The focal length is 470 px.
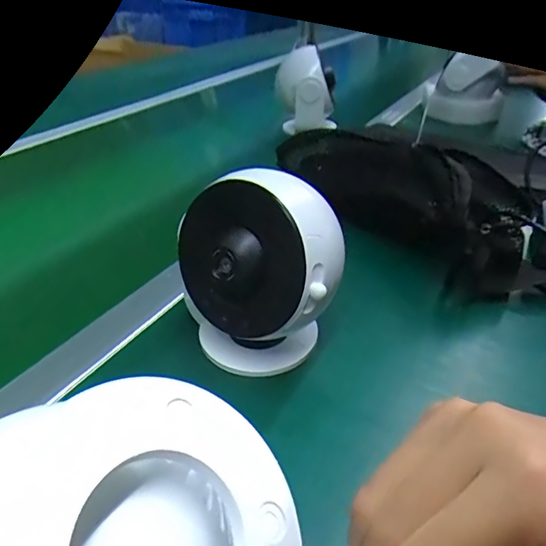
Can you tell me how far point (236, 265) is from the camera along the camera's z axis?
0.273m

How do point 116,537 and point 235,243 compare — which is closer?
point 116,537

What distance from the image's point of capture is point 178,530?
133 mm

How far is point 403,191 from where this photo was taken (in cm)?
43.8

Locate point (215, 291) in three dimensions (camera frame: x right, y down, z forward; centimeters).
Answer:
(-3.6, 1.1, 29.5)

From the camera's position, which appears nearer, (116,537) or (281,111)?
(116,537)

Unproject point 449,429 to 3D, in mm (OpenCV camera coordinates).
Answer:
(52, 46, 139)

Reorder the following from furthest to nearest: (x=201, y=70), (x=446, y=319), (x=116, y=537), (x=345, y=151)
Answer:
(x=201, y=70) > (x=345, y=151) > (x=446, y=319) > (x=116, y=537)

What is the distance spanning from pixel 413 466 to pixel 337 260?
0.160 meters

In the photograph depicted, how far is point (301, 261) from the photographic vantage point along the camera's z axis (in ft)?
0.854

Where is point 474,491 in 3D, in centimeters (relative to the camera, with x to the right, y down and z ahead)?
(5.1, 5.5, 11.9)

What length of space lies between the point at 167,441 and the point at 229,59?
0.783m

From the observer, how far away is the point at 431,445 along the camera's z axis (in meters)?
0.140

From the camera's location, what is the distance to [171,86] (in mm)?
924

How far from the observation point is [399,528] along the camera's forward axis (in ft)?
0.416

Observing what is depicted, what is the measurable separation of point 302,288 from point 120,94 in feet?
2.927

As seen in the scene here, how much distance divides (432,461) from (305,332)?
0.203 meters

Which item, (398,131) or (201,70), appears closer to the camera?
(398,131)

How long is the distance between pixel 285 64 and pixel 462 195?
0.414m

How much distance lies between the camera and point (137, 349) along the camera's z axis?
12.49 inches

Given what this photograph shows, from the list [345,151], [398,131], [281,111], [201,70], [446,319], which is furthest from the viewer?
[201,70]

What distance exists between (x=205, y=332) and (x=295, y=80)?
0.478 m

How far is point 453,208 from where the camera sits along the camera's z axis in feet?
1.192
